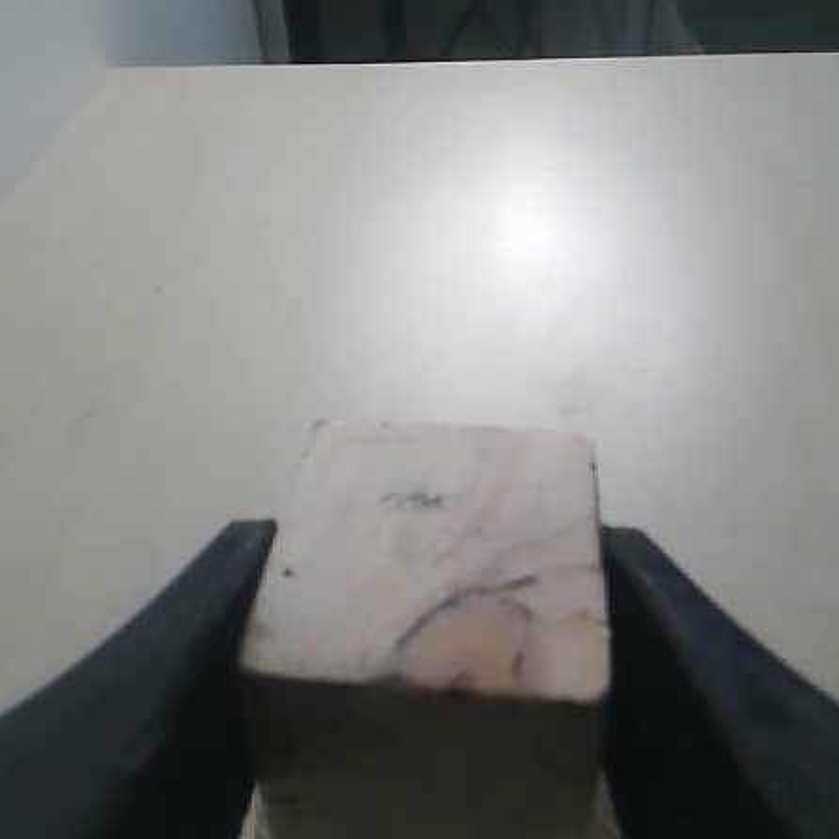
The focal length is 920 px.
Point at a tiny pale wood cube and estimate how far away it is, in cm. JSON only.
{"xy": [426, 651], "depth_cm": 9.7}
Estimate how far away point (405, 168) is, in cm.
67.8
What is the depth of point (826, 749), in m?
0.071
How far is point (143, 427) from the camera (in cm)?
46.7
